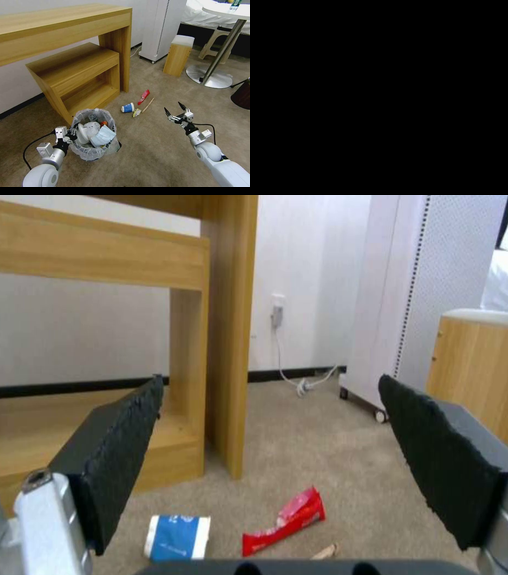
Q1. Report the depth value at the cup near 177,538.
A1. 532 millimeters

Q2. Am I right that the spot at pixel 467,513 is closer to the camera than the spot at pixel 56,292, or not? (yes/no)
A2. yes

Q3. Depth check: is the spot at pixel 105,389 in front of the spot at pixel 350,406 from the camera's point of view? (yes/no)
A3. yes

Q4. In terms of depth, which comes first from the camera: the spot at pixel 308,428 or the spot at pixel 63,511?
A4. the spot at pixel 63,511

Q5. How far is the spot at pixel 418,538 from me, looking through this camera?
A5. 723 millimeters

